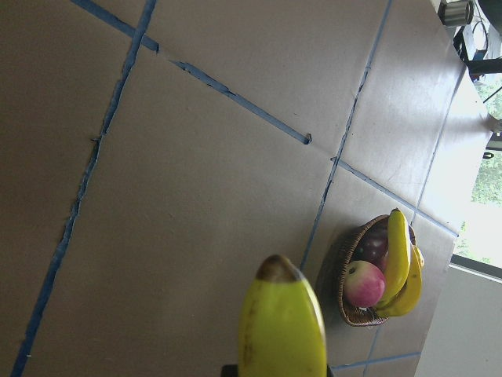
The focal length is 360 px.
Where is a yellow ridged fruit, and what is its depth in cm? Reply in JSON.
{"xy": [281, 325], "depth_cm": 12.6}
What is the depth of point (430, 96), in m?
0.846
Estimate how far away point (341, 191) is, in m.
0.668
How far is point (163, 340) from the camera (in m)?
0.456
